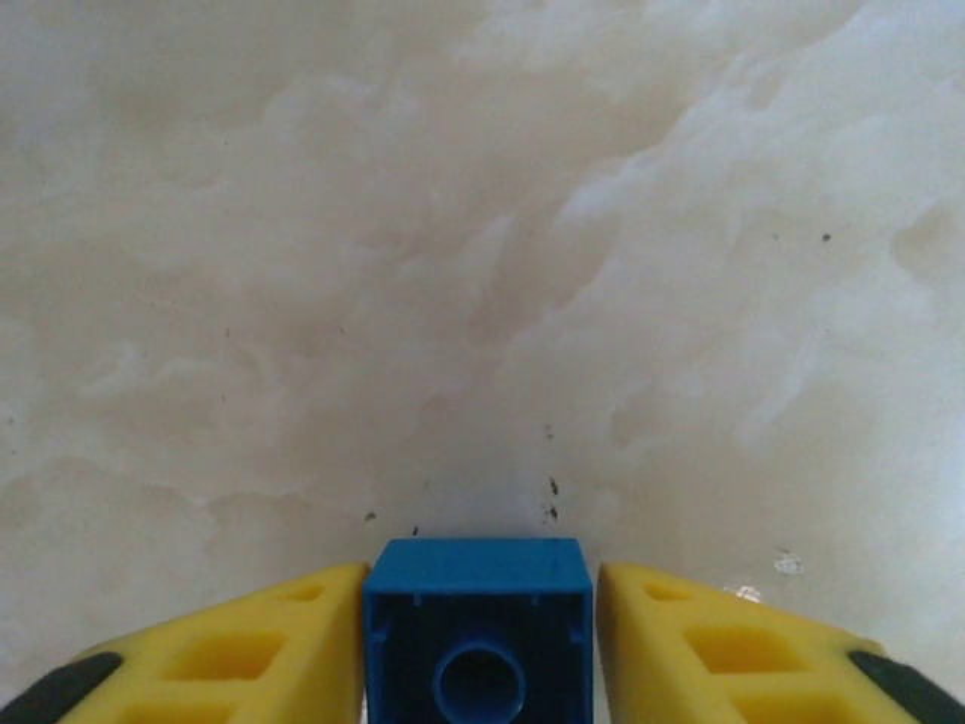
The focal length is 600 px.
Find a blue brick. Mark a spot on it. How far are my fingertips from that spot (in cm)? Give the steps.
Where the fingertips would meet: pixel (486, 592), depth ≈ 9.3 cm
Blue brick: pixel (477, 626), depth ≈ 8.3 cm
Forward = object depth − fingertip depth = 8.3 − 9.3 = -1.0 cm
Right of the fingertips ≈ -0.1 cm
Down from the fingertips ≈ 0.1 cm
Total distance = √(forward² + right² + down²) = √((-1.0)² + (-0.1)² + 0.1²) = 1.0 cm
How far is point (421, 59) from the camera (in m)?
0.098
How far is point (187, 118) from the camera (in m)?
0.101
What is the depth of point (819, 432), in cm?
9.9
